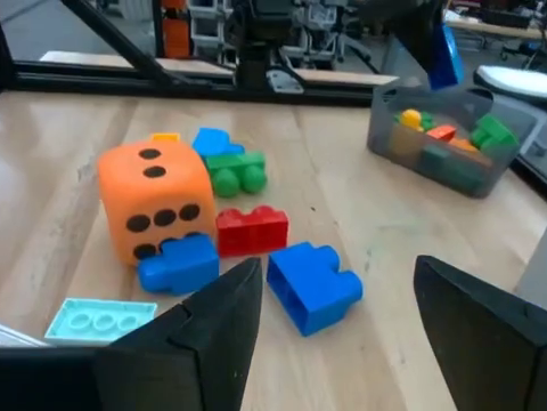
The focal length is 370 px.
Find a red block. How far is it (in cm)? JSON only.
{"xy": [252, 233], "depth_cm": 32.7}
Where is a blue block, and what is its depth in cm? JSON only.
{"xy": [318, 291], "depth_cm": 27.5}
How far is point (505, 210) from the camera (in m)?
0.452
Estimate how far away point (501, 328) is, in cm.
6.5
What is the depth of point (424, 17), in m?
0.367
